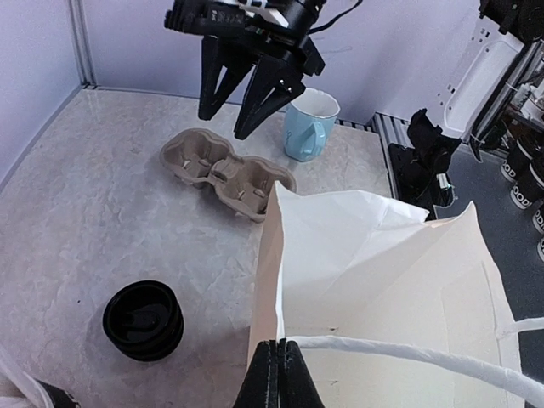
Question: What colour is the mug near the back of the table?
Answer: Light blue.

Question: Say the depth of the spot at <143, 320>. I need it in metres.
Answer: 0.296 meters.

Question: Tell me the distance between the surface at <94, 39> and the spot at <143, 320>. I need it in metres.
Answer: 0.652 meters.

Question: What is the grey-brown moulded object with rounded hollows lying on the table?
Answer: It is a cardboard drink carrier.

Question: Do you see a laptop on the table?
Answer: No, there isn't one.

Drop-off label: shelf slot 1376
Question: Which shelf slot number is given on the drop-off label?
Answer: Slot 1376.

